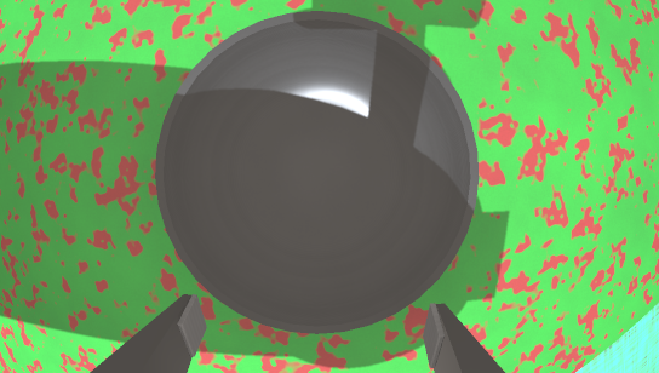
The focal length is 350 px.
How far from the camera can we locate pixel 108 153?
0.13m

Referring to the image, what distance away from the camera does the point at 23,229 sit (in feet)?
0.43

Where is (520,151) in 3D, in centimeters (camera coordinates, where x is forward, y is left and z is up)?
(13.1, -8.0, 1.4)

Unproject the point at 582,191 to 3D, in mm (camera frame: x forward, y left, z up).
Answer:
(134, -117, -4)

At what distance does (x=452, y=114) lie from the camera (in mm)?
104

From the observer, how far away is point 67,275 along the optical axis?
0.13m

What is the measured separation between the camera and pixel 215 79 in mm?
106

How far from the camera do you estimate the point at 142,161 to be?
12.9 centimetres

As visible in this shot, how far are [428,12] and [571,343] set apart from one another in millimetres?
179

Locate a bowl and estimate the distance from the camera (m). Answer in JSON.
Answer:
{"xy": [316, 172], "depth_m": 0.127}

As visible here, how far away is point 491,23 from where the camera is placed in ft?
0.41

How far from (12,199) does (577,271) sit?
28.6cm

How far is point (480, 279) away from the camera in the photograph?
0.14 metres

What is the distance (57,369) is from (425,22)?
0.853 feet
